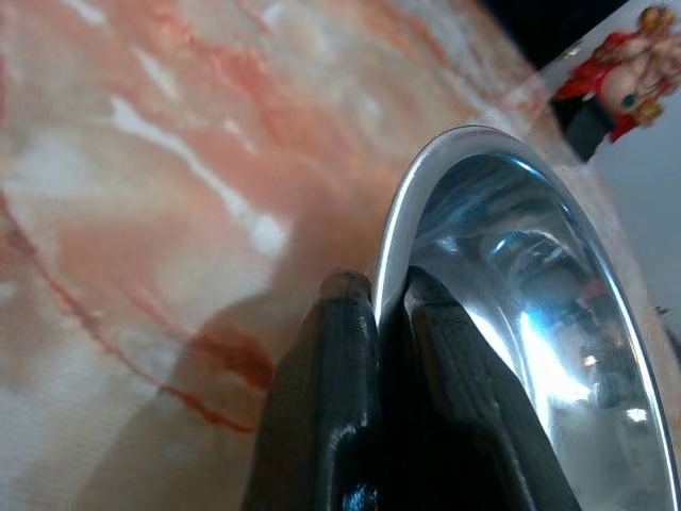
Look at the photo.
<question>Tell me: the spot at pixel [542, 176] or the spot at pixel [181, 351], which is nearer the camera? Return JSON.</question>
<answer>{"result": "spot at pixel [181, 351]"}</answer>
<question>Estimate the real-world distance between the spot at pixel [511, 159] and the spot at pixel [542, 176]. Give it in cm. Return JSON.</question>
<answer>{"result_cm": 2.3}</answer>
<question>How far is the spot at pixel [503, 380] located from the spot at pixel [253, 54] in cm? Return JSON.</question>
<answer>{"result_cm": 18.5}</answer>
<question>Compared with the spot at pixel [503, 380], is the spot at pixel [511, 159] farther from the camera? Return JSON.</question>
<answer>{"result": true}</answer>
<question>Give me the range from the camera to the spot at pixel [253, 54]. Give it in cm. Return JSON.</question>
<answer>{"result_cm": 19.7}</answer>
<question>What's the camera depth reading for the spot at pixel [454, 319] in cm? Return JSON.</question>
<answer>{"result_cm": 7.3}</answer>
